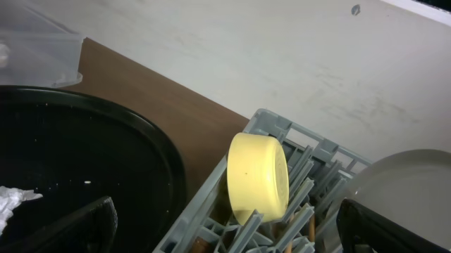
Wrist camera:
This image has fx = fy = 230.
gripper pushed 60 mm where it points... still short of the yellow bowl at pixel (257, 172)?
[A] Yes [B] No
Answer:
A
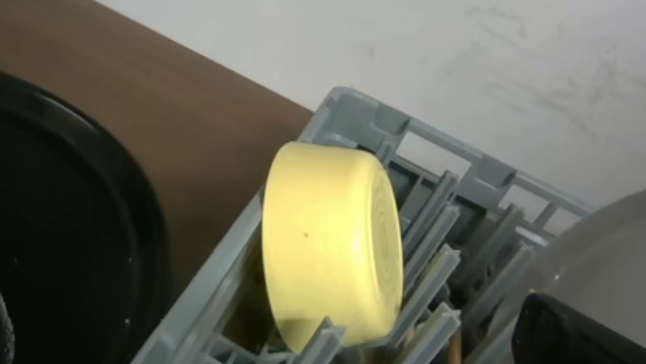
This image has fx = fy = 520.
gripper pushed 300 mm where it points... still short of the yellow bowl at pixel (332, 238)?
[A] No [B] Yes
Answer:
A
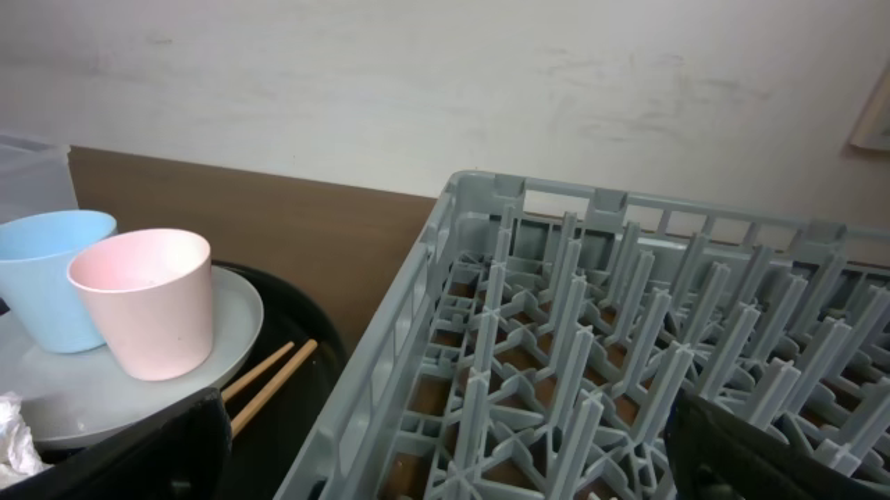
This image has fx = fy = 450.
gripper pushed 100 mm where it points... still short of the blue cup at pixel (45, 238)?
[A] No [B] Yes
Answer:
B
